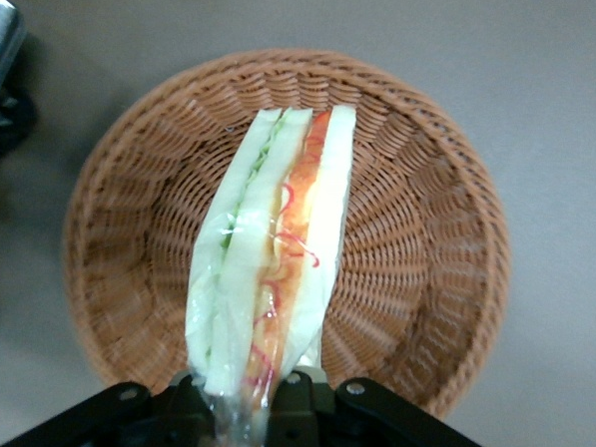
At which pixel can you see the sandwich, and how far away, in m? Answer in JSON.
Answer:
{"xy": [276, 267], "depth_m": 0.130}

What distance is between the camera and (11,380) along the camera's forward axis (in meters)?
0.333

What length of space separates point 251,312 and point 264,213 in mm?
36

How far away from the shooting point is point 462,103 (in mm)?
283

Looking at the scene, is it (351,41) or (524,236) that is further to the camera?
(524,236)

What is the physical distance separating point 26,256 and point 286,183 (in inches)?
10.71

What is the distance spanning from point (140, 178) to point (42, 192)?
99 mm

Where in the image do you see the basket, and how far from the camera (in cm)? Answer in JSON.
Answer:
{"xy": [423, 267], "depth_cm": 29.3}

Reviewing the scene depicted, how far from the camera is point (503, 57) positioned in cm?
27.6

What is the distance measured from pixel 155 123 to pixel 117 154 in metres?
0.030

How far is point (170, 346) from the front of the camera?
0.304 meters

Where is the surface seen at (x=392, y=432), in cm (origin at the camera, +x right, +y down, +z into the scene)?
(2.3, 5.0, 9.2)

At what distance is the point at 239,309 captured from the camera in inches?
4.80

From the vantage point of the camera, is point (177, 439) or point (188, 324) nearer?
point (177, 439)

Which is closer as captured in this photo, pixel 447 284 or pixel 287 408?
pixel 287 408

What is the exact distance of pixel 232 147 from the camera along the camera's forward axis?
28.1 cm

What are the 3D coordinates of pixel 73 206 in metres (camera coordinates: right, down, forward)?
(-0.143, -0.011, 0.248)

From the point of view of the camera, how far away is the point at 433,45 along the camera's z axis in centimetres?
27.6

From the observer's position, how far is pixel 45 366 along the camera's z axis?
1.084 ft
